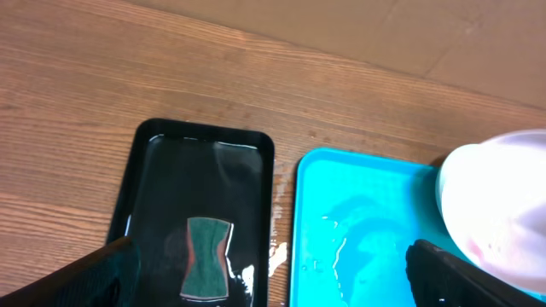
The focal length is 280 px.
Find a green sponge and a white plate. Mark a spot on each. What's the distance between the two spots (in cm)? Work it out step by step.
Green sponge: at (205, 270), depth ≈ 32.7 cm
White plate: at (504, 196), depth ≈ 47.7 cm
Offset in the image plane ≈ 48.7 cm
Depth offset = 47.7 − 32.7 = 15.0 cm
Straight-line distance = √(offset in the image plane² + depth offset²) = √(48.7² + 15.0²) = 51.0 cm
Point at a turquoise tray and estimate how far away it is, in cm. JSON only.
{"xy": [358, 255], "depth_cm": 39.4}
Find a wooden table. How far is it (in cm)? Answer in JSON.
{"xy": [77, 94], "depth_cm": 41.3}
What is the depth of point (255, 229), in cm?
38.0
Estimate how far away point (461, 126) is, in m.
0.543
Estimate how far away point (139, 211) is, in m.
0.360
